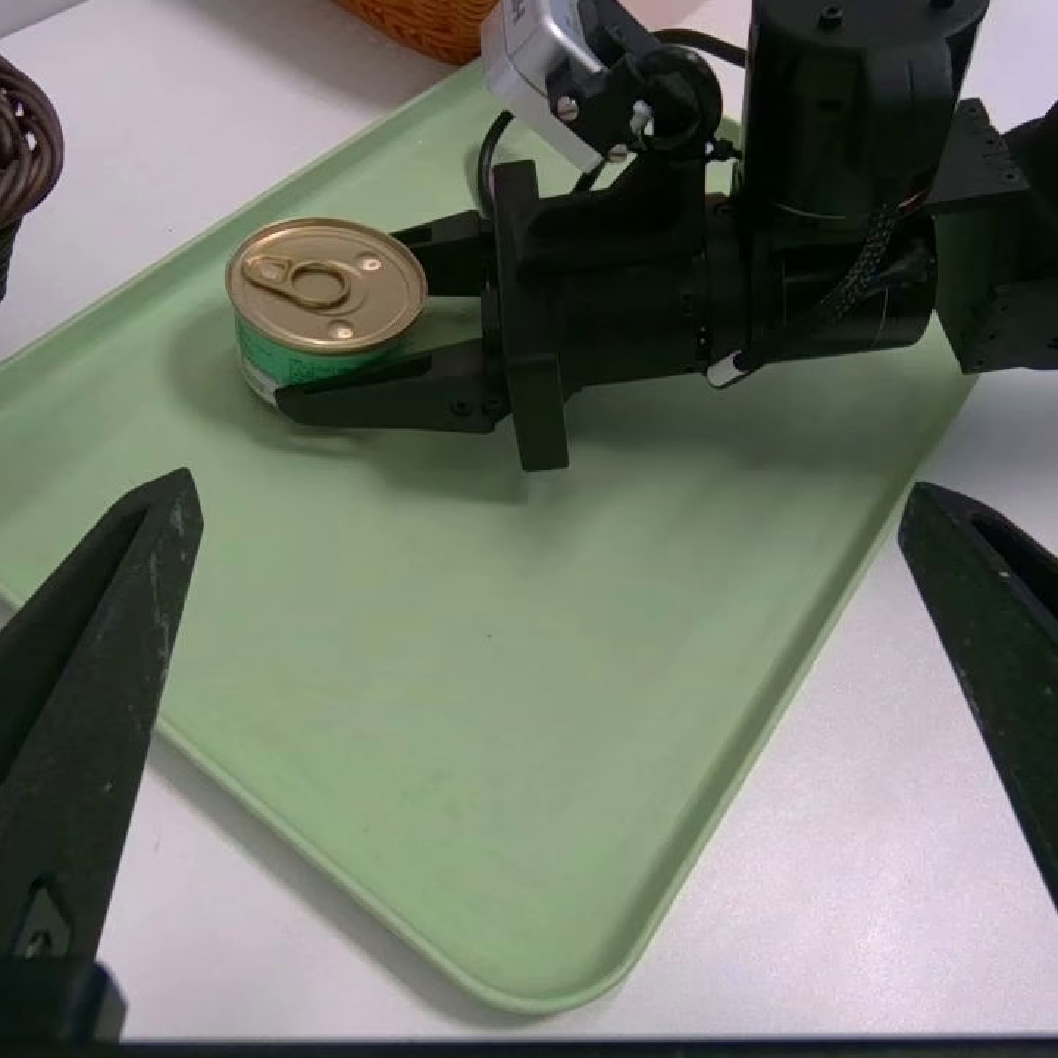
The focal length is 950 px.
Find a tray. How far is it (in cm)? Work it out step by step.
Pixel: (497, 648)
Endpoints: (96, 306), (781, 709)
Apparent span = sqrt((781 - 96)**2 + (709 - 306)**2) = 795 px
Physical span ~ 27.3 cm
Distance from the camera = focal length * physical span / apparent span = 950 * 27.3 / 795 = 32.6 cm
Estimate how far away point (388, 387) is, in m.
0.304
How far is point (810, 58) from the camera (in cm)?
23.5
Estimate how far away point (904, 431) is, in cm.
37.3
